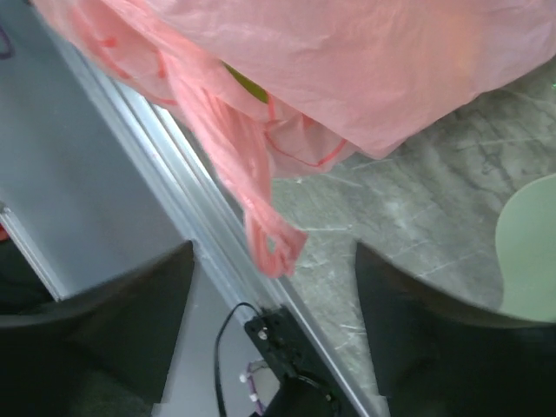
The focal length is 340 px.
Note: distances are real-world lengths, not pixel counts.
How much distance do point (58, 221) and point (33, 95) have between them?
0.660ft

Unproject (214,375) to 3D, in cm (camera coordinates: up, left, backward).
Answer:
(-23.5, 9.8, -47.3)

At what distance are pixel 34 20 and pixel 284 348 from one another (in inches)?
18.06

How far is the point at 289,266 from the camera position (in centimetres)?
14.8

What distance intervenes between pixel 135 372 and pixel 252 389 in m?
0.383

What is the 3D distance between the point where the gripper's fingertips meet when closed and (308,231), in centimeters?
15.0

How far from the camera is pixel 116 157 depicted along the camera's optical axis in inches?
15.69

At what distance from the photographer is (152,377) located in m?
0.104

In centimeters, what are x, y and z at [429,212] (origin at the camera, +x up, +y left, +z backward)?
(-0.4, -10.1, -23.7)

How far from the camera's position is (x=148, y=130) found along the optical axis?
1.158 ft

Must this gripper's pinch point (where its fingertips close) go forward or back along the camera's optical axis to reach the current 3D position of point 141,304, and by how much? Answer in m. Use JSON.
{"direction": "back", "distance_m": 0.054}

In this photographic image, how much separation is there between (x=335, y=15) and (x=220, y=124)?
58 millimetres

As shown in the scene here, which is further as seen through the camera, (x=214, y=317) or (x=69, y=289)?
(x=69, y=289)

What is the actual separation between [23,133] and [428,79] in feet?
1.883

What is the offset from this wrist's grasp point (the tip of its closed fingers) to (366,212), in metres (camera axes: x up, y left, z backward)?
(0.014, -0.068, -0.113)

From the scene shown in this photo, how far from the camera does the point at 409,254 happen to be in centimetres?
25.7

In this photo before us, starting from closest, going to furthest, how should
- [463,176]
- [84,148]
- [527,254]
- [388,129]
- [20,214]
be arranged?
[388,129]
[527,254]
[463,176]
[84,148]
[20,214]

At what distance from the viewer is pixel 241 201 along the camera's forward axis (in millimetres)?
137

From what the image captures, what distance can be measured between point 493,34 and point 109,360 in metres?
0.164

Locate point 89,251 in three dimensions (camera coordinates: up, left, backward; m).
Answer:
(-0.069, 0.303, -0.526)

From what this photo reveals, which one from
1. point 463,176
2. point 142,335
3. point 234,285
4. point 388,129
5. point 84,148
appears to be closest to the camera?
point 142,335

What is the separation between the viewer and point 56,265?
24.34 inches

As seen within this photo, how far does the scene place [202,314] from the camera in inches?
16.92

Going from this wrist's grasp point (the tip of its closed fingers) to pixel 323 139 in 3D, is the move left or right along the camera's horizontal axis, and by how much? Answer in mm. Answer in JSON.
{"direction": "right", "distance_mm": 24}

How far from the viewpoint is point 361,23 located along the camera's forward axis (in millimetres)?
110

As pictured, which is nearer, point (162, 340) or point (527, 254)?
point (162, 340)

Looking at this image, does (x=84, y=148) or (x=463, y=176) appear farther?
(x=84, y=148)
